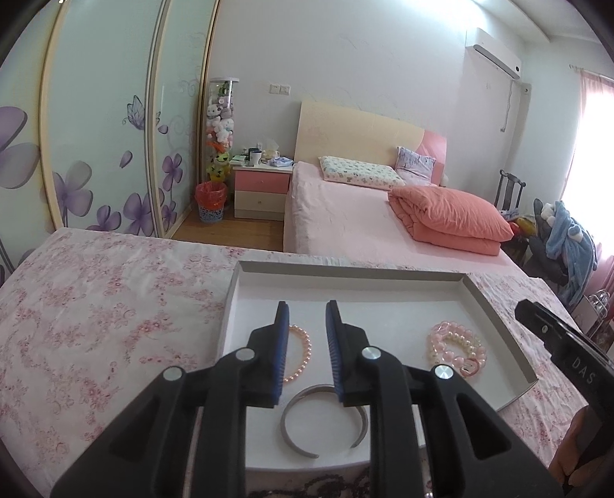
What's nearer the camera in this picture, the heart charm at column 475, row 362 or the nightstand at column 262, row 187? the heart charm
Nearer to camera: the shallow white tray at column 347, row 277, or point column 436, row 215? the shallow white tray at column 347, row 277
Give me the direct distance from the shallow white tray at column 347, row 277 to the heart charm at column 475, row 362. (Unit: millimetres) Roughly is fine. 187 millimeters
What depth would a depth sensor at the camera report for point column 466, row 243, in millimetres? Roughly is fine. 1101 millimeters
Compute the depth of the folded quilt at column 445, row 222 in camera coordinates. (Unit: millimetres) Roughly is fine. 1041 millimeters
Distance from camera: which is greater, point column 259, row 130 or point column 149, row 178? point column 259, row 130
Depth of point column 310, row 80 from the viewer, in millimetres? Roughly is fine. 1695 millimeters
